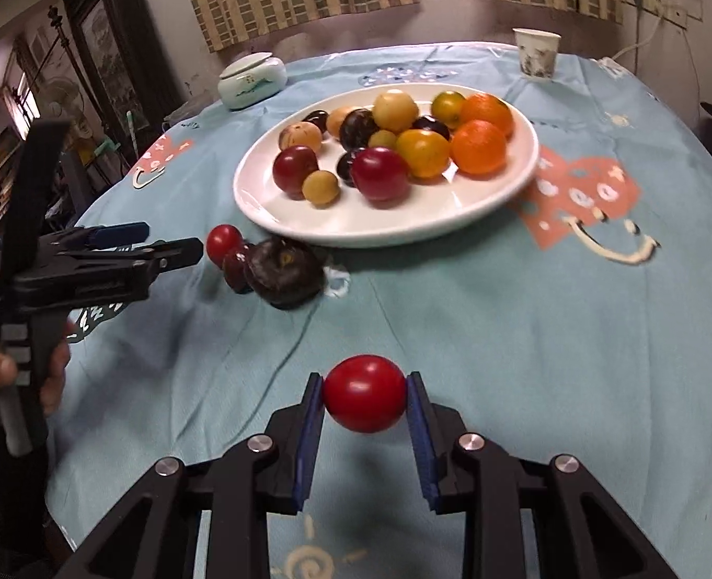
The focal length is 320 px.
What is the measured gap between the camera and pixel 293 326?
0.187m

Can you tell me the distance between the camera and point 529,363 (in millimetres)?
140

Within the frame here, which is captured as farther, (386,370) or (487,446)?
(386,370)

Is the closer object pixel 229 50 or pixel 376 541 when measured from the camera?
pixel 376 541

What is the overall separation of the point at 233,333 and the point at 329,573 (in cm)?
14.9

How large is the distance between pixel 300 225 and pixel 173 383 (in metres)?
0.142

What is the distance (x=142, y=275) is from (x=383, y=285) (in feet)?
0.444

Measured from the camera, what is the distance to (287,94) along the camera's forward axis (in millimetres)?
481

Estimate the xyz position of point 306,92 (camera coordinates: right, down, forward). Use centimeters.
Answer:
(-8.7, -33.4, 46.7)

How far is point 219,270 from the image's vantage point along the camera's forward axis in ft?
0.767

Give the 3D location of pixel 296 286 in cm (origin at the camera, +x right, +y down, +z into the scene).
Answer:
(-3.4, -0.2, 18.4)

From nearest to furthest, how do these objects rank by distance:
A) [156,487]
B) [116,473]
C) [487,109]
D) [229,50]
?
[156,487]
[116,473]
[487,109]
[229,50]

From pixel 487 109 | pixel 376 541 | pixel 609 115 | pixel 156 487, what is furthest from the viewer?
pixel 609 115

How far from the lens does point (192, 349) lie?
0.633ft

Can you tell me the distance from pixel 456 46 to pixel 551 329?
2.043ft

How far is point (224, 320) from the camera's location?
20.2cm

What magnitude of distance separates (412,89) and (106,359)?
0.405 meters

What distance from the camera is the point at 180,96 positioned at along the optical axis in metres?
1.323

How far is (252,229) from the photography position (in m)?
0.252

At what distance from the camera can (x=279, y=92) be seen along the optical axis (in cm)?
51.7

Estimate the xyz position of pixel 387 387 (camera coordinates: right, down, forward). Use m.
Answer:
(0.011, 0.034, 0.107)

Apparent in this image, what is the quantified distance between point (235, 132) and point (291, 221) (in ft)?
0.981
